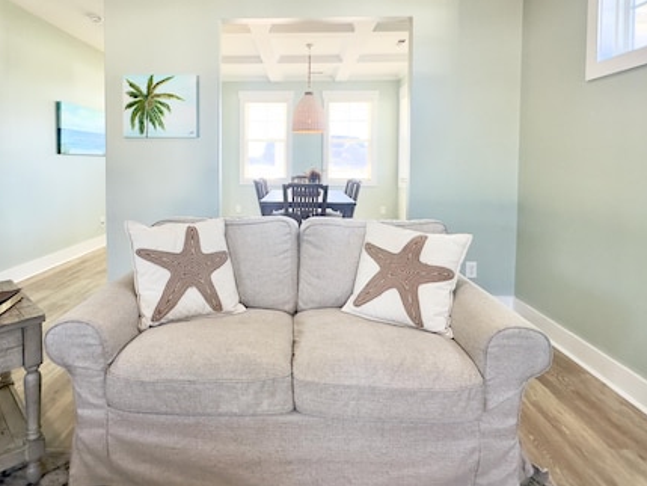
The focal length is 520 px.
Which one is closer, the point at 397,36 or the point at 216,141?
the point at 216,141

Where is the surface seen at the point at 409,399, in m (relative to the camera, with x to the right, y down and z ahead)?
(0.26, 0.48, 1.62)

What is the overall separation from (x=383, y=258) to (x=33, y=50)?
476 cm

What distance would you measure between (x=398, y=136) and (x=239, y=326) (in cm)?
704

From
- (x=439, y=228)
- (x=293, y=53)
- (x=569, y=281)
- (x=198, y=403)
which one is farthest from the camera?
(x=293, y=53)

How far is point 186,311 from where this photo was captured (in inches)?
77.5

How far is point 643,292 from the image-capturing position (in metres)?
2.53

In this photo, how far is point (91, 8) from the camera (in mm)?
4874

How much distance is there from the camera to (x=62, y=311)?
3.80m

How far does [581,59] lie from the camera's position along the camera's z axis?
303 cm

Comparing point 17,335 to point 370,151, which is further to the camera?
point 370,151

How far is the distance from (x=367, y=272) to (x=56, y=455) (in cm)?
140

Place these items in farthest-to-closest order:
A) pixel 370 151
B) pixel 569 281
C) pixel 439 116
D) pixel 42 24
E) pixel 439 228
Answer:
pixel 370 151, pixel 42 24, pixel 439 116, pixel 569 281, pixel 439 228

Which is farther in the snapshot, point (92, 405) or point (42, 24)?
point (42, 24)

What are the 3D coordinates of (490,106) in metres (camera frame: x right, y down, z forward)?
(1.18, -0.97, 3.89)

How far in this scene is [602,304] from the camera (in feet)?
9.34

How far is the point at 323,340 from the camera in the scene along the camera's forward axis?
1.83 metres

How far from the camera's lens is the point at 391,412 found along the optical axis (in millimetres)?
1628

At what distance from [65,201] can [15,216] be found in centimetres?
107

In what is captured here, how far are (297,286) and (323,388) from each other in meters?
0.77

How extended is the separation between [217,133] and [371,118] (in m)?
4.99

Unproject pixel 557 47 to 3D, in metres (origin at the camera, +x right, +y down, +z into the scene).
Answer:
(1.39, -1.17, 3.33)

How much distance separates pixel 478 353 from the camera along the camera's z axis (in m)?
1.71
